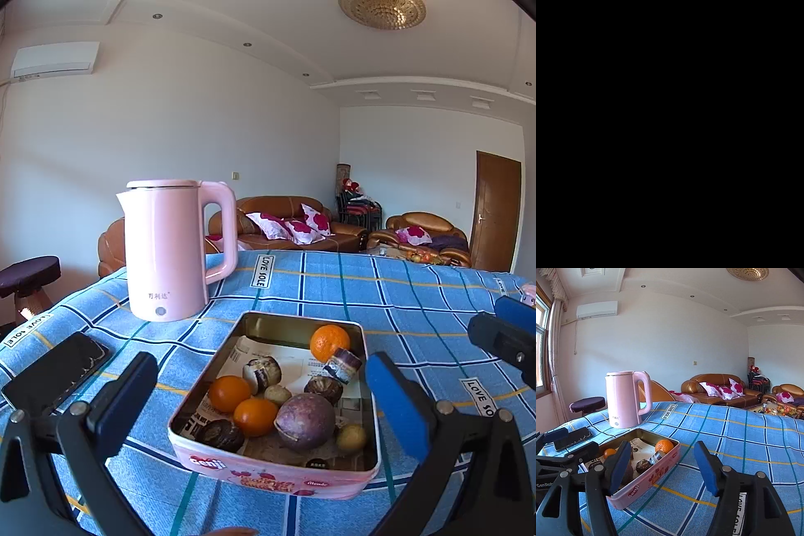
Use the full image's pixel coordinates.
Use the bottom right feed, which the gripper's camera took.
Operator: How far is pixel (668, 464) from where the picture was taken? Round it. Tell me briefly.
Robot: The camera is separated from pixel (668, 464) by 24 centimeters.
Operator: How far is the tin at pixel (652, 476) from where the picture was taken? Round it. Tell me briefly.
Robot: The camera is separated from the tin at pixel (652, 476) by 20 centimeters.
Operator: How far is pixel (743, 347) from where the picture was taken? Round it. Tell me briefly.
Robot: The camera is separated from pixel (743, 347) by 349 centimeters.
Operator: How far is pixel (747, 482) from where the picture was taken? Round it. Tell me briefly.
Robot: The camera is separated from pixel (747, 482) by 6 centimeters.
Operator: How far is pixel (648, 321) from where the picture was taken? Round it. Tell me briefly.
Robot: The camera is separated from pixel (648, 321) by 216 centimeters.
Operator: How far is pixel (598, 317) from where the picture was taken? Round it. Tell me briefly.
Robot: The camera is separated from pixel (598, 317) by 172 centimeters.
